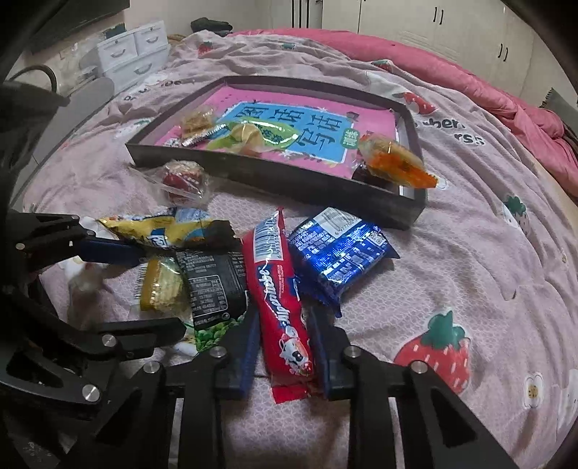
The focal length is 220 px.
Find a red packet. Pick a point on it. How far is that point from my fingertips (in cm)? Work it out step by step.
Where the fingertips would meet: pixel (287, 313), depth: about 12.9 cm
Red packet: pixel (281, 288), depth: about 10.7 cm
Forward = object depth - fingertip depth = 10.7 - 12.9 = -2.2 cm
Right of the fingertips: about -0.3 cm
Down from the fingertips: about -1.9 cm
Straight-line distance = sqrt(forward^2 + right^2 + down^2) = sqrt((-2.2)^2 + (-0.3)^2 + (-1.9)^2) = 2.9 cm
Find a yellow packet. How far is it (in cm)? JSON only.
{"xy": [155, 227], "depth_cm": 13.3}
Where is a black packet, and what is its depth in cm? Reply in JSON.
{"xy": [213, 285], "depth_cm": 11.2}
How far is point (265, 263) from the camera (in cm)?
11.2
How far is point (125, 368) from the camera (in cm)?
10.5
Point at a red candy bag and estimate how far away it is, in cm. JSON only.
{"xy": [181, 176], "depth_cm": 13.5}
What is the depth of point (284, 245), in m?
0.121
